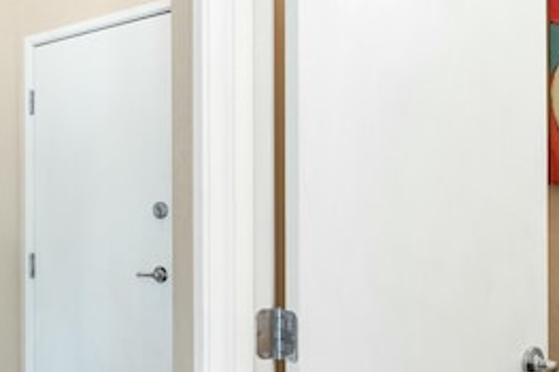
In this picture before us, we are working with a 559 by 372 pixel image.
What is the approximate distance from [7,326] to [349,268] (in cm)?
181

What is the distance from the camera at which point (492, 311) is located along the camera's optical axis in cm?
124

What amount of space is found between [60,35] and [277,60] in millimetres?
1446

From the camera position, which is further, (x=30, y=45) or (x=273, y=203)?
(x=30, y=45)

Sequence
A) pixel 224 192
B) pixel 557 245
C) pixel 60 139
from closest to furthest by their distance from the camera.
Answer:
pixel 224 192 < pixel 557 245 < pixel 60 139

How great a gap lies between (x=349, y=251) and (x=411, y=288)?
0.56ft

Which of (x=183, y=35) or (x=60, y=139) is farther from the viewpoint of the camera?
(x=60, y=139)

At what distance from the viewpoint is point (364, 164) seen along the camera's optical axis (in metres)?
1.01

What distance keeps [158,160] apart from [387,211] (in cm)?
112

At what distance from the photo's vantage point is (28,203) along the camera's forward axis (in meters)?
2.15

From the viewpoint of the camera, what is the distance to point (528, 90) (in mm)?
1365

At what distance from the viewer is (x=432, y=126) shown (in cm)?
113

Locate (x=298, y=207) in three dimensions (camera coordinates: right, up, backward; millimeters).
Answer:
(17, -38, -913)

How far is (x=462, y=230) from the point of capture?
3.89 ft

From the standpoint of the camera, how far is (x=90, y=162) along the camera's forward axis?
2035 millimetres

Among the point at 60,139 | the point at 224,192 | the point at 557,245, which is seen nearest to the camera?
the point at 224,192

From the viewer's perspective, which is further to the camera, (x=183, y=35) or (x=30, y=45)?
(x=30, y=45)

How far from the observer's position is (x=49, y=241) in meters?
2.11

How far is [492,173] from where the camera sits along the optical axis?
1.26 metres

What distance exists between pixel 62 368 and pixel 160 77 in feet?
4.40

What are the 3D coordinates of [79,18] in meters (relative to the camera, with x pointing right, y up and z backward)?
(-0.87, 0.73, -2.08)

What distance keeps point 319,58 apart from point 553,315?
0.98m

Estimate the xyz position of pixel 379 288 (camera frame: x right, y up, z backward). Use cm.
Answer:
(16, -19, -102)
